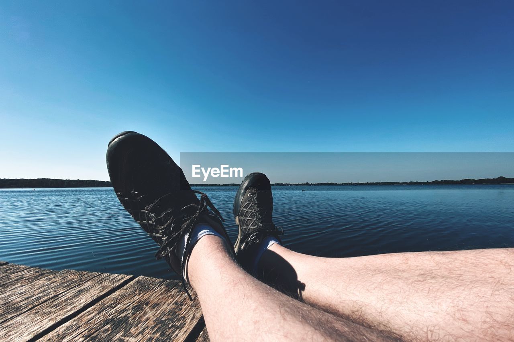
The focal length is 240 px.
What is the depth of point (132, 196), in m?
0.38
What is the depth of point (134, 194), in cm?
38.2
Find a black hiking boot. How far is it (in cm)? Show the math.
Location: (158, 196)
Endpoints: (116, 136), (190, 298)
Size in pixels = √((190 - 116)² + (298 - 136)²) = 178 px
Real size ≈ 29.2 cm
Depth = focal length · real size / size in pixels = 240 · 29.2 / 178 = 39.4 cm
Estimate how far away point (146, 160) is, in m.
0.41
